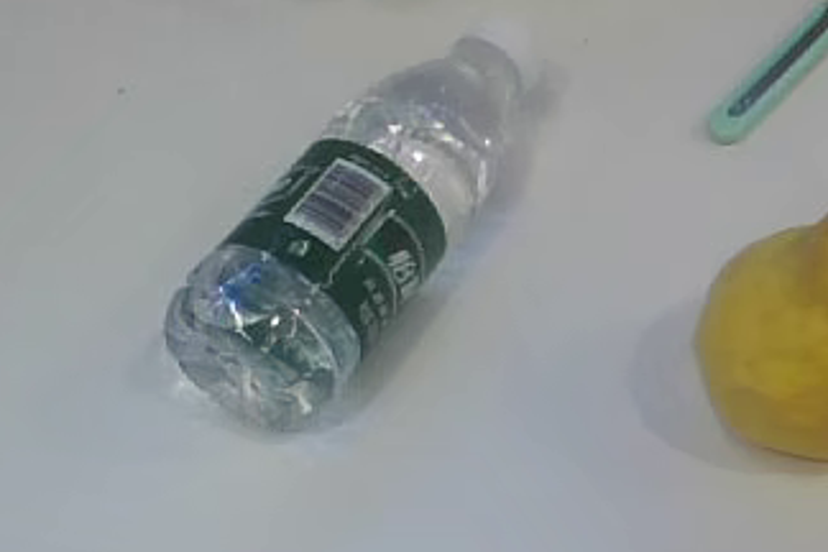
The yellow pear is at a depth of 34.7 cm.
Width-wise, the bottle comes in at 5.7 cm.
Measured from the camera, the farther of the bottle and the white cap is the white cap.
